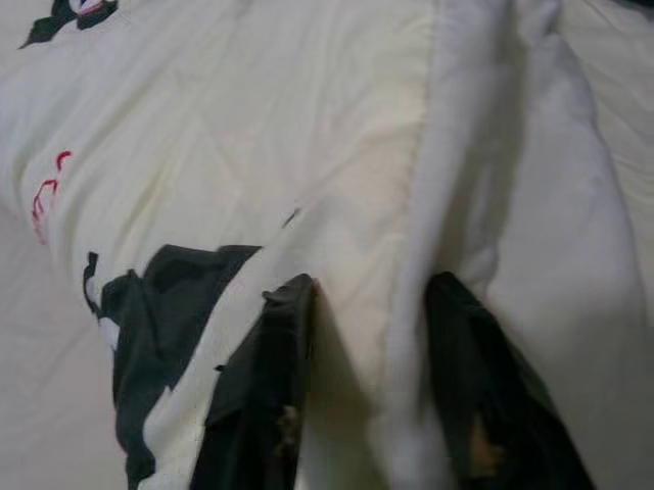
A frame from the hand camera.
Please give distance of pixel (395,59) from the quilt at (306,152).
Answer:
It's about 4.4cm.
Please verify whether the lens is less than 30cm from pixel (395,59). Answer yes or no.
Answer:
yes
I want the depth gap: how far behind pixel (480,58) is the quilt at (306,152)?
Answer:
Just about 4.1cm.
Pixel (413,427) is it farther from camera than pixel (575,350)? Answer yes or no.
Answer:
no
Find the distance between pixel (464,275) and the camera.
Answer:
Pixel (464,275) sits about 10.7cm away.
Where along the depth axis is pixel (641,306), counting from the camera?
Answer:
Around 11.0cm.
Range to pixel (400,163)?
Answer:
I'd estimate 10.3cm.
